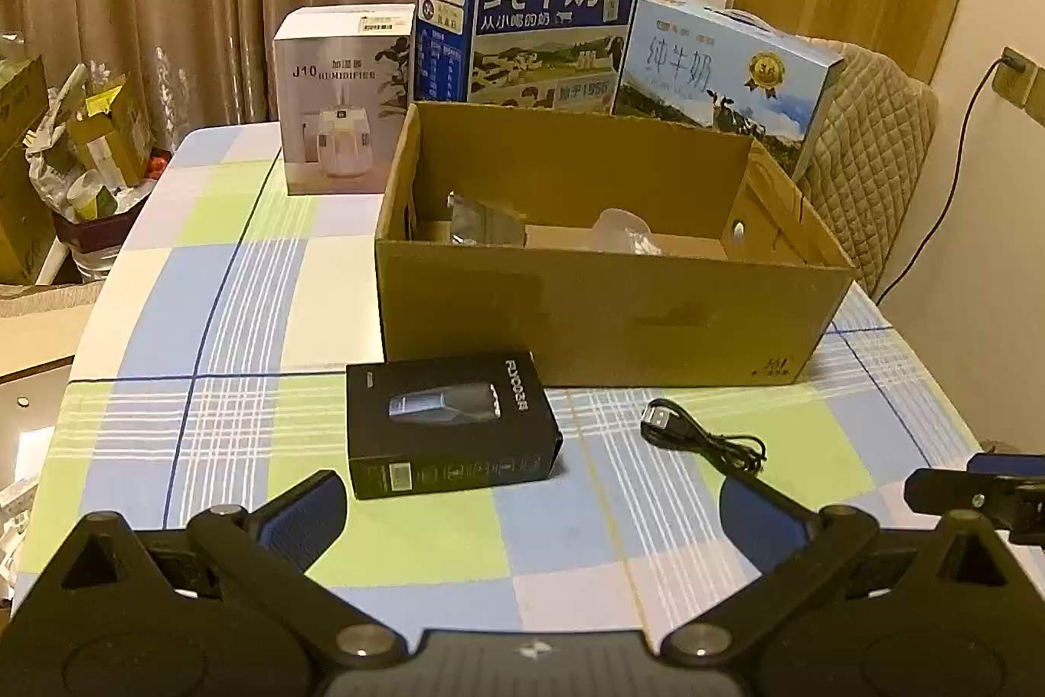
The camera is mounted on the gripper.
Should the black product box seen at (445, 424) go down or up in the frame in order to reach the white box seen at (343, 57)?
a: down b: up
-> b
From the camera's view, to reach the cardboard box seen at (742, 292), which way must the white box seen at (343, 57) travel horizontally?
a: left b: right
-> b
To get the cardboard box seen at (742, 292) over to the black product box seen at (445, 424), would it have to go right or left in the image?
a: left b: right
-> a
